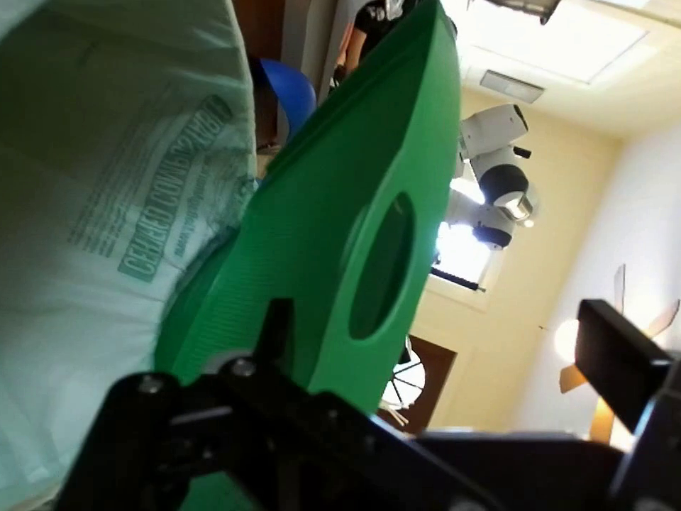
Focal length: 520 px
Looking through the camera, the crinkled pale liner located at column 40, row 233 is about 11.1 inches away.
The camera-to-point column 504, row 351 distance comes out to 148.2 inches.
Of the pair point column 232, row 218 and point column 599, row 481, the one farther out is point column 232, row 218.
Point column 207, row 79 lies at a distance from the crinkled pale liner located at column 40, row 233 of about 4.9 inches.
